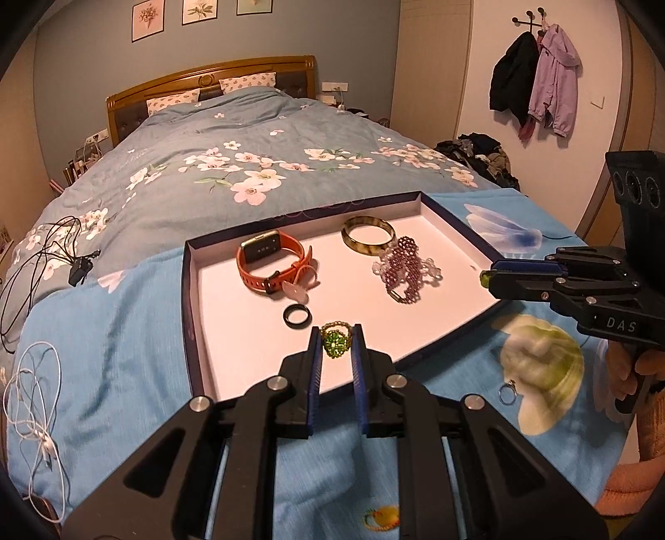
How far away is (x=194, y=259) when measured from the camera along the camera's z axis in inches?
9.37

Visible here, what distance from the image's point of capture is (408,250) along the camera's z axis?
250 millimetres

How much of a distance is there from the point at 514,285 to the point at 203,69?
229.7 cm

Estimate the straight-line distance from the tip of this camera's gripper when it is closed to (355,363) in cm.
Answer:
3.9

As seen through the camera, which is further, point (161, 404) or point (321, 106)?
point (321, 106)

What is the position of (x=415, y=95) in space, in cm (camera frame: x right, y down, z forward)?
(74.1, -160.0, 189.4)

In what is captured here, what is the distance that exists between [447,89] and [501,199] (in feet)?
5.972

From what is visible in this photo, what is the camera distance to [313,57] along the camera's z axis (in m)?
1.645

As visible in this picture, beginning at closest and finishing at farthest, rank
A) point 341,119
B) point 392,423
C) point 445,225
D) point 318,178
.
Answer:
point 392,423, point 445,225, point 318,178, point 341,119

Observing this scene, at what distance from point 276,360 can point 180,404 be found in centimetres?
8.3

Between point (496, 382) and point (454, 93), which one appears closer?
point (496, 382)

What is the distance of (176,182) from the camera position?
46.8cm

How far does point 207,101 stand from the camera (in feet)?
4.463

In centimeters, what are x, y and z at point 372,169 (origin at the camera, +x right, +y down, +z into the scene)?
(10.3, -26.8, 65.8)

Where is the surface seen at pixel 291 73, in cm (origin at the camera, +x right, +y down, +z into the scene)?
(-35.1, -158.8, 162.8)

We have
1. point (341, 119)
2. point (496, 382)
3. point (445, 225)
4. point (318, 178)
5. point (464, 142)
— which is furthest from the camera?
point (464, 142)

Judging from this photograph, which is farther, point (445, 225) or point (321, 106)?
point (321, 106)

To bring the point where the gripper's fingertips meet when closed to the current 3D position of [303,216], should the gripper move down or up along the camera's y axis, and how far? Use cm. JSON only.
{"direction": "up", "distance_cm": 9.1}

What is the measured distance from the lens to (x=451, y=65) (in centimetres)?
138.3

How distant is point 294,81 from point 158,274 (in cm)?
212.0

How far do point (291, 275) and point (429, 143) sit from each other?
225.5 cm

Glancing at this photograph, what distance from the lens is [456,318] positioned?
21.1cm

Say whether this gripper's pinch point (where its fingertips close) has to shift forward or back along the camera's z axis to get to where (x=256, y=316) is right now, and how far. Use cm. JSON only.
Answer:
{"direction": "forward", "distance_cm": 7.4}

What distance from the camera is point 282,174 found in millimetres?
553

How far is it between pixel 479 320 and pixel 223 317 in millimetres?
217

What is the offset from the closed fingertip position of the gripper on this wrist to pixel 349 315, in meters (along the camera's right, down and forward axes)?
(0.013, 0.005, 0.080)

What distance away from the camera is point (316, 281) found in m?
0.236
